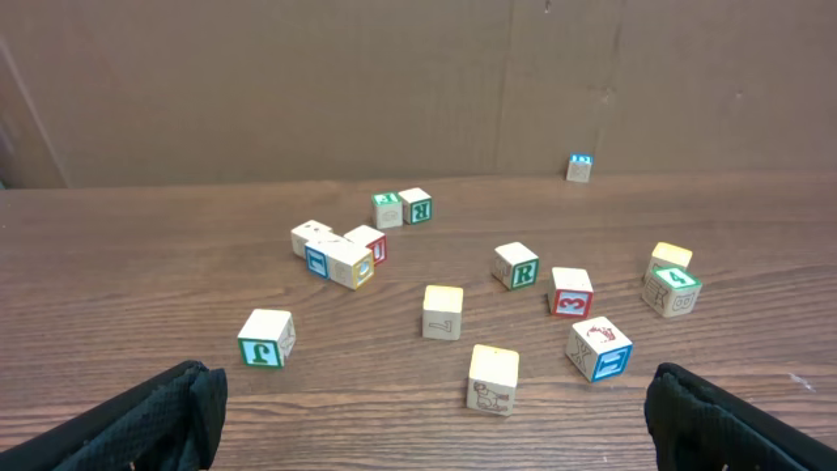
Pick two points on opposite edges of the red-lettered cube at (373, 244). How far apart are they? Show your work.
True size ≈ 4.1 cm
Edge pixels: (356, 228), (386, 255)
Apparent size = sqrt((386 - 356)^2 + (255 - 228)^2) = 40 px
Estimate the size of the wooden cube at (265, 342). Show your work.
True size ≈ 4.2 cm
Edge pixels: (264, 367), (268, 310)
Apparent size = sqrt((268 - 264)^2 + (367 - 310)^2) = 57 px
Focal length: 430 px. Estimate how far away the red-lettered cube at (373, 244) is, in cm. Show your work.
Depth = focal length * true size / apparent size = 430 * 4.1 / 40 = 44.1 cm
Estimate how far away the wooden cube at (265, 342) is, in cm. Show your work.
Depth = focal length * true size / apparent size = 430 * 4.2 / 57 = 31.7 cm
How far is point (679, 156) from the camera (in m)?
0.63
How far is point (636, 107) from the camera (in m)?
0.59
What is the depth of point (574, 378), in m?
0.30
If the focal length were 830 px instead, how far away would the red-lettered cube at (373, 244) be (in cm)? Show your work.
Depth = focal length * true size / apparent size = 830 * 4.1 / 40 = 85.1 cm
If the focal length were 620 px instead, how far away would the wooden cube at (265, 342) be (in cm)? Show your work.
Depth = focal length * true size / apparent size = 620 * 4.2 / 57 = 45.7 cm
